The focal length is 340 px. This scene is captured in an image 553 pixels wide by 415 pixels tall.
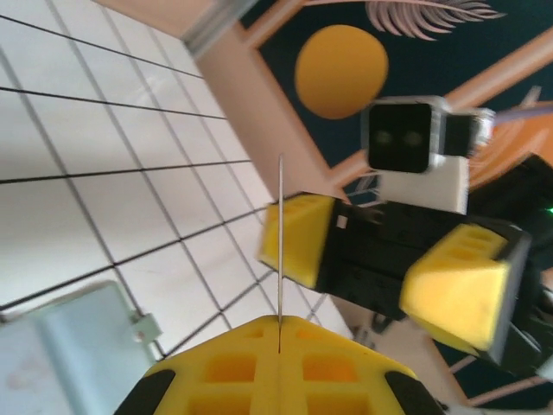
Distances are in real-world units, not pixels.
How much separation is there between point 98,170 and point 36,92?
0.10 meters

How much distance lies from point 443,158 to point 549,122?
49.5 centimetres

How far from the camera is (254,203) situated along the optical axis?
60.9 cm

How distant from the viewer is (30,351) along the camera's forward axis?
232 mm

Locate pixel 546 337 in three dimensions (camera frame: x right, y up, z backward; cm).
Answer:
(19.9, -9.4, -24.8)

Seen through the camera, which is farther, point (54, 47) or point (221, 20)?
point (221, 20)

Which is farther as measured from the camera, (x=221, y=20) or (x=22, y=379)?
(x=221, y=20)

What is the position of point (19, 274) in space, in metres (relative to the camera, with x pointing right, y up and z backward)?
(-0.195, -0.050, -0.258)

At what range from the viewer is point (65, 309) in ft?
0.87

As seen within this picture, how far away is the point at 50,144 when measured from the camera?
335 mm

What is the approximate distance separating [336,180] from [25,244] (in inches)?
21.45

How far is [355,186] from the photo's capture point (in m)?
0.69

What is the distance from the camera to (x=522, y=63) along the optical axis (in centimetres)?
55.2

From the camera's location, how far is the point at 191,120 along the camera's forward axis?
22.72 inches

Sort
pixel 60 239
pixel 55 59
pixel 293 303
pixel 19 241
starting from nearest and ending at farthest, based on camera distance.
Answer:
pixel 19 241
pixel 60 239
pixel 55 59
pixel 293 303

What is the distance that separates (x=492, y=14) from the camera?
0.56 metres

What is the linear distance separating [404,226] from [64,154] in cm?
32.9
